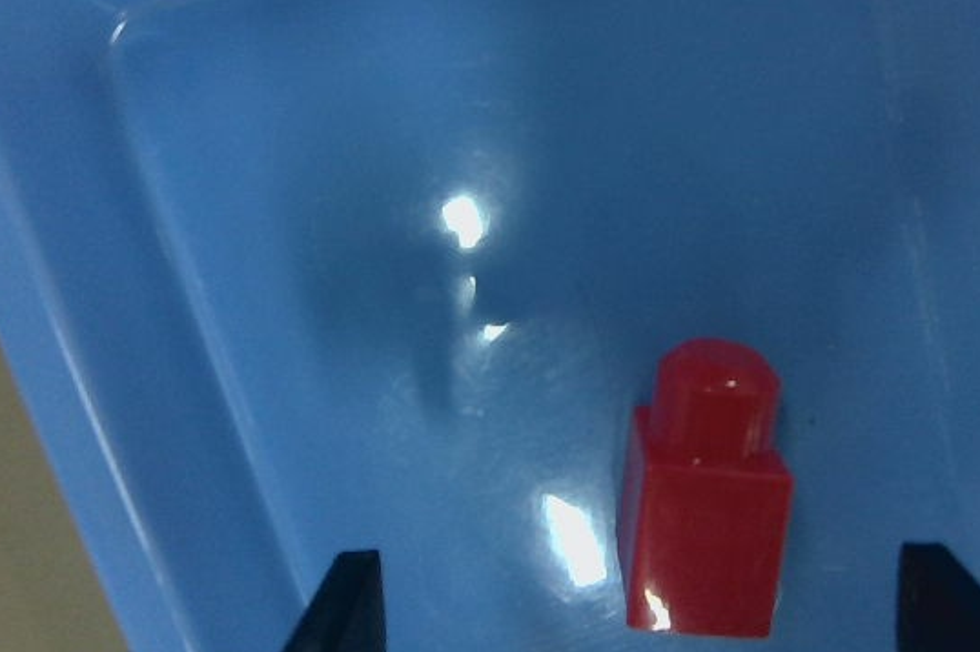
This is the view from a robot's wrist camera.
My fingers need to get to the red block. Left or right, up or down, forward or back, by how much each? -> Right 16 millimeters / up 10 millimeters / forward 16 millimeters.
